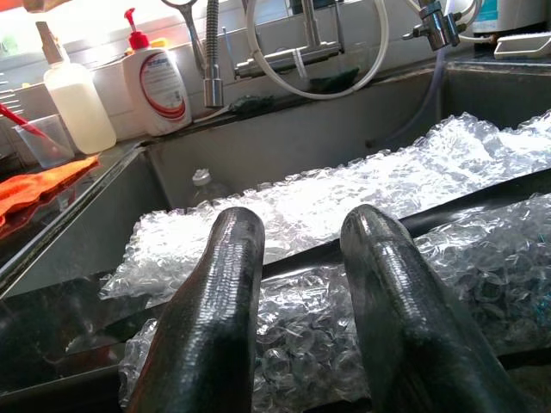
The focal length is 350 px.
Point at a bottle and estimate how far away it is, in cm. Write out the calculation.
Pixel: (156, 86)
Edge pixels: (125, 80), (174, 62)
Span in pixels = √((174 - 125)² + (80 - 62)²) = 52 px
Actual span ≈ 8.2 cm
Distance = focal length × actual span / span in pixels = 350 × 8.2 / 52 = 55.2 cm
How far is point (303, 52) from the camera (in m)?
0.552
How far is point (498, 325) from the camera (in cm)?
11.7
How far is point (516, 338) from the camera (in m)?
0.118
